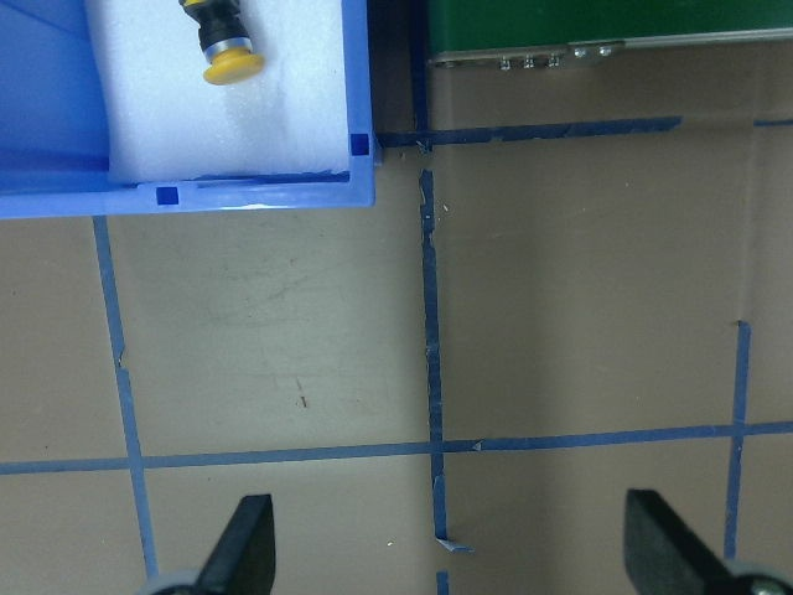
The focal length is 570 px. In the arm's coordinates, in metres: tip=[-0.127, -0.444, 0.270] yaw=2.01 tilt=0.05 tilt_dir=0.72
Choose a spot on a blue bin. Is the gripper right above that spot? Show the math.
Blue bin: at (53, 120)
Where the gripper would land: (413, 316)
Offset right in the picture ~ -0.209 m
Offset up in the picture ~ 0.136 m
Picture right, in the arm's axes = (cos(yaw), sin(yaw)) = (cos(2.01), sin(2.01)) = (-0.425, 0.905)
Picture up, in the arm's axes = (-sin(yaw), cos(yaw)) = (-0.905, -0.425)
Move = offset right * picture right + offset up * picture up = -0.209 * (-0.425, 0.905) + 0.136 * (-0.905, -0.425) = (-0.034, -0.247) m
New position = tip + move = (-0.127, -0.444) + (-0.034, -0.247) = (-0.161, -0.691) m
Distance to move = sqrt((-0.034)**2 + (-0.247)**2) = 0.249 m
Lined up (within 0.02 m)? 0.249 >= 0.02, so no
